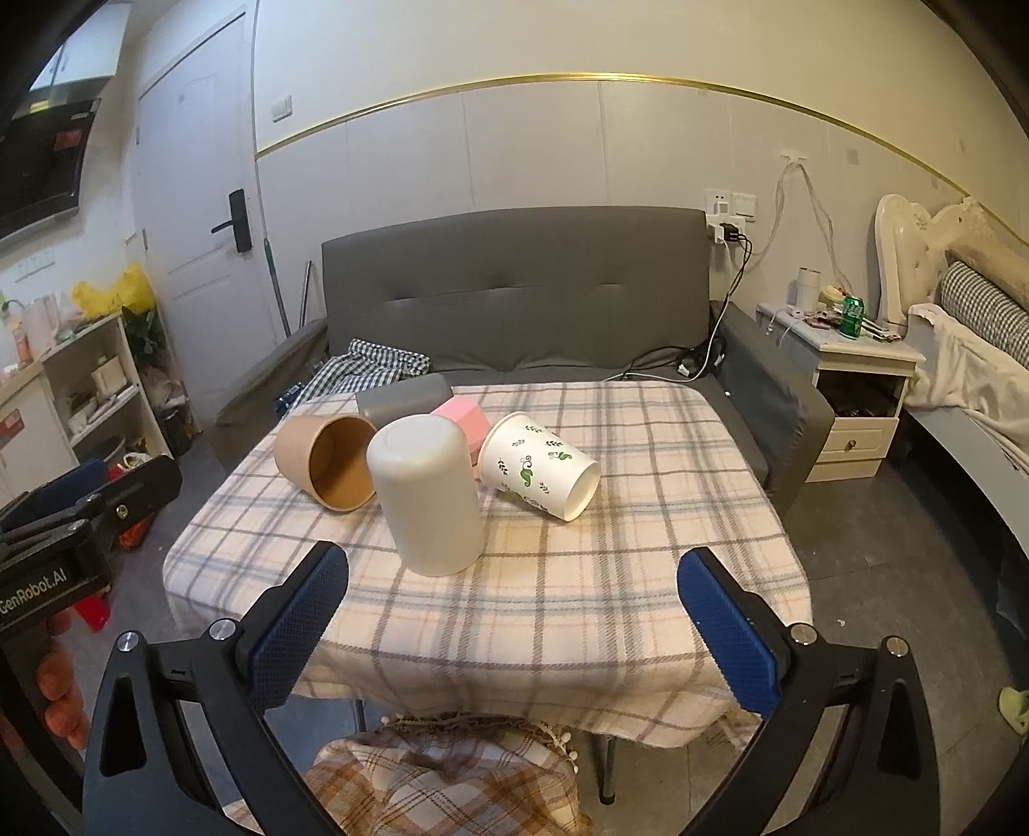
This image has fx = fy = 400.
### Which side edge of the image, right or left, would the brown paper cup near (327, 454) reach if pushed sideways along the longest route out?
right

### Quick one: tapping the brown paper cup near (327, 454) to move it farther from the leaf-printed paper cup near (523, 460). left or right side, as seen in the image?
right

